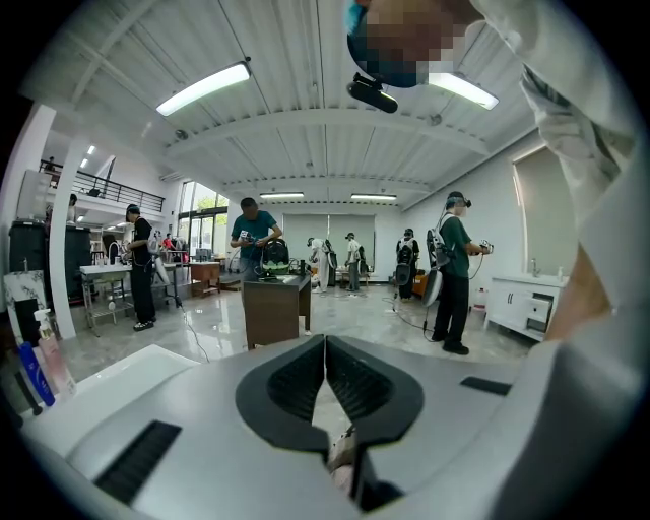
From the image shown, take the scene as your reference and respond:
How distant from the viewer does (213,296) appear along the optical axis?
3168 millimetres

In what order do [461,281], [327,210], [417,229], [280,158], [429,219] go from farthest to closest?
[327,210] → [417,229] → [429,219] → [280,158] → [461,281]

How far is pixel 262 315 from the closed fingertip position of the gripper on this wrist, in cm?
124.2

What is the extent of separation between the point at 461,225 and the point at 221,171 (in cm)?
442.6

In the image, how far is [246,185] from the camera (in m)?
3.579

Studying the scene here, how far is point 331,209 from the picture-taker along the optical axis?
496.9 centimetres

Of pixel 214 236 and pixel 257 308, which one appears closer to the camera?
pixel 257 308

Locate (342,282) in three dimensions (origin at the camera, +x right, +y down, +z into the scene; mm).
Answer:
(664, 778, 5043)

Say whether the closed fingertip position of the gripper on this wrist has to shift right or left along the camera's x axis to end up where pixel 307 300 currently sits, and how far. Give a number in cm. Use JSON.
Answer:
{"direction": "left", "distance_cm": 20.4}

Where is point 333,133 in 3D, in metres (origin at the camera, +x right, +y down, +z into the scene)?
(0.170, -1.989, 2.009)

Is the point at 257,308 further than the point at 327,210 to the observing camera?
No

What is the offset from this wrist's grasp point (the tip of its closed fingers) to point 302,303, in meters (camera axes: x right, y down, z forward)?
(-0.269, 0.497, 1.770)

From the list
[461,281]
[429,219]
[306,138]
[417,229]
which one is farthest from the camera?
[417,229]

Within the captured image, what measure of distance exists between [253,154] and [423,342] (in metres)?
4.045

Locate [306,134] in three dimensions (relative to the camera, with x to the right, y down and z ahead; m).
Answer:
(-0.264, -1.997, 2.036)

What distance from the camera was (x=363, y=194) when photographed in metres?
3.607

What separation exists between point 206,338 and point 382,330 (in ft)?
7.247

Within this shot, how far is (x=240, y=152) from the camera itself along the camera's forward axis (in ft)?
7.743

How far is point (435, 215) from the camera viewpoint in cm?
342.0

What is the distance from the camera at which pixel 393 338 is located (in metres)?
1.639

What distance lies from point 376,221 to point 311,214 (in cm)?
219.6

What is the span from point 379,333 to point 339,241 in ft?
11.808

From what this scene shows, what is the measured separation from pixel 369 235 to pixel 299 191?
2.617 metres

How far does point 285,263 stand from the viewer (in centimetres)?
170.2

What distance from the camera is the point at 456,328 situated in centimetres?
115.8

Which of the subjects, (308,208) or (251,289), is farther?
(308,208)

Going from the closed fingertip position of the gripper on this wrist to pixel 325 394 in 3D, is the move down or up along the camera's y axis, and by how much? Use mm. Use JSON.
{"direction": "down", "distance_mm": 905}
